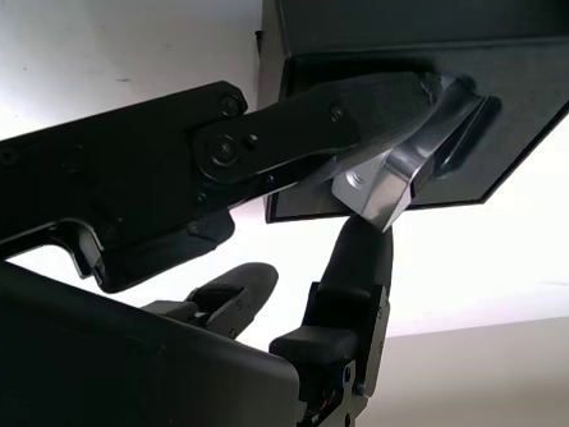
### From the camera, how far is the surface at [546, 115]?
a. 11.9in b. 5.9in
b

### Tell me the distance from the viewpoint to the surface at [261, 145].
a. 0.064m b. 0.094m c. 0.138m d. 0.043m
b

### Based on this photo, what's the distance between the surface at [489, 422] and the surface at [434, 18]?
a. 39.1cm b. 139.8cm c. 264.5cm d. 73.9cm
d

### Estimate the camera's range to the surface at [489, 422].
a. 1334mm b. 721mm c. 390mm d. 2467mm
b

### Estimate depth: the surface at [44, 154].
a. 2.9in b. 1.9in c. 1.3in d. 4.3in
a

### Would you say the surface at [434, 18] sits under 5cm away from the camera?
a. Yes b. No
b

